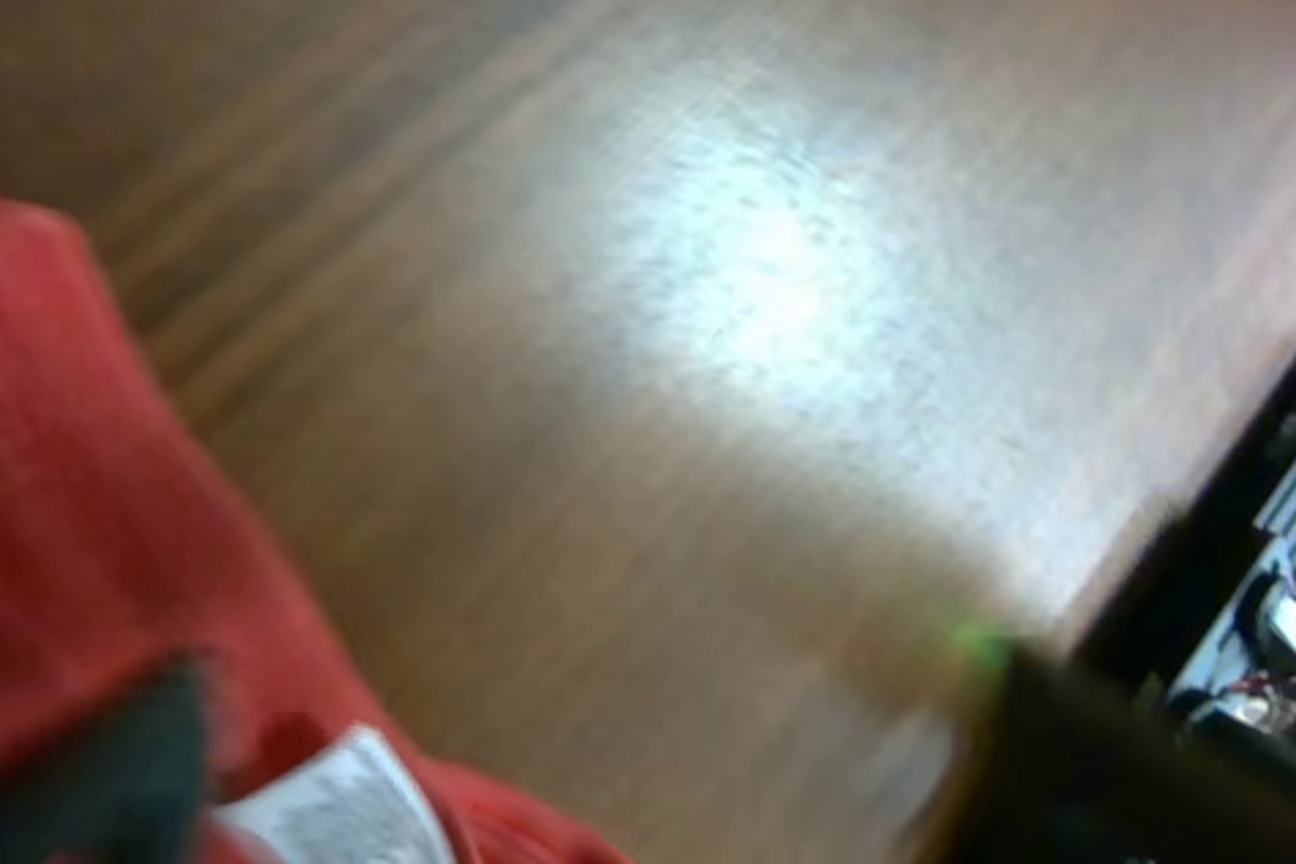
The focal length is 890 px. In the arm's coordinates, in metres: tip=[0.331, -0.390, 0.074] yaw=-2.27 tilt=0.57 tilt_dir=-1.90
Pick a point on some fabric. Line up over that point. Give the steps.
Fabric: at (1, 547)
Spot straight below the gripper: (374, 456)
Error right in the picture ≈ -0.058 m
Error up in the picture ≈ -0.002 m
Picture right, in the arm's axes = (cos(yaw), sin(yaw)) = (cos(-2.27), sin(-2.27)) = (-0.644, -0.765)
Picture up, in the arm's axes = (-sin(yaw), cos(yaw)) = (0.765, -0.644)
Move = error right × picture right + error up × picture up = -0.058 × (-0.644, -0.765) + (-0.002) × (0.765, -0.644) = (0.036, 0.046) m
Goal = tip + move = (0.331, -0.390) + (0.036, 0.046) = (0.367, -0.344) m
Length of the move = √(0.036² + 0.046²) = 0.058 m
Lined up before the move (within 0.02 m)? 0.058 ≥ 0.02, so no
